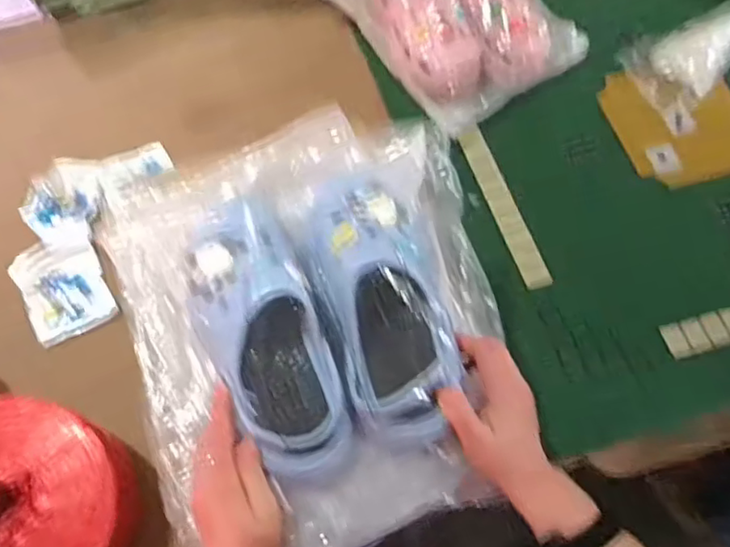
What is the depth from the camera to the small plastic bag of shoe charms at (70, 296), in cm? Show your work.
Edge pixels: (40, 243), (80, 335)
True size parallel to the image plane: about 14.5 cm
Size in pixels = sqrt((80 - 40)^2 + (335 - 243)^2) = 100 px
Focal length: about 620 px
Depth = focal length * true size / size in pixels = 620 * 14.5 / 100 = 89.9 cm
